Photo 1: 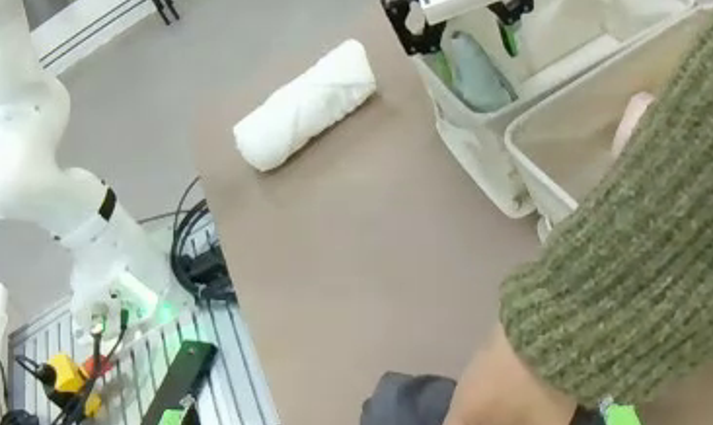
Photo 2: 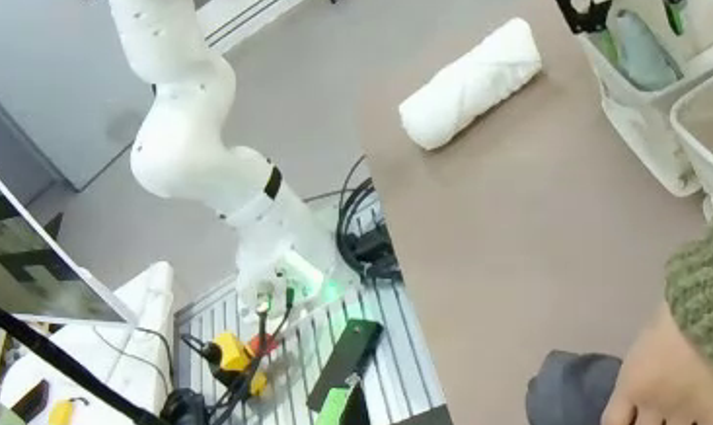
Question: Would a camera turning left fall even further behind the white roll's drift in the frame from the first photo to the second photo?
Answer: yes

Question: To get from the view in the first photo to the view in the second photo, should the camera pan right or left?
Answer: left

